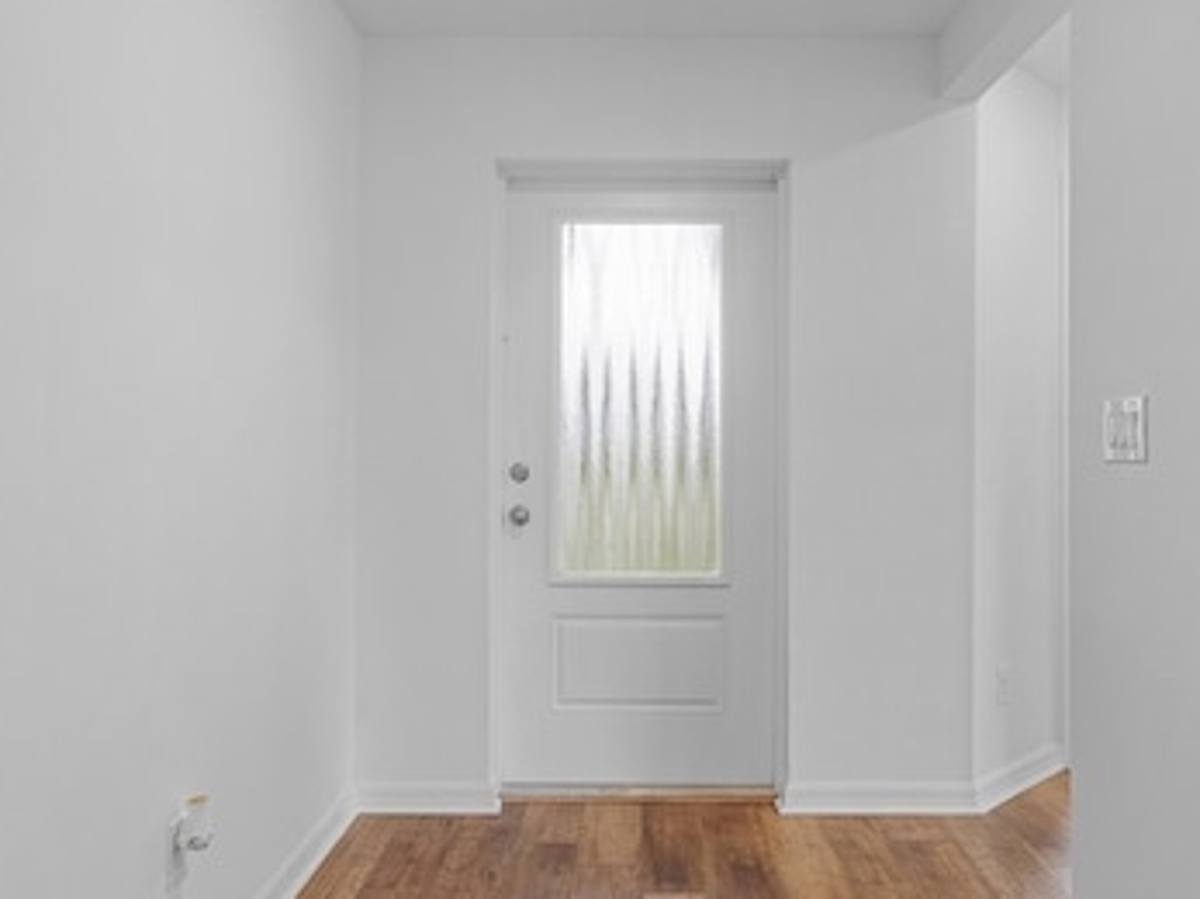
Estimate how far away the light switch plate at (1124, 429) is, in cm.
217.2
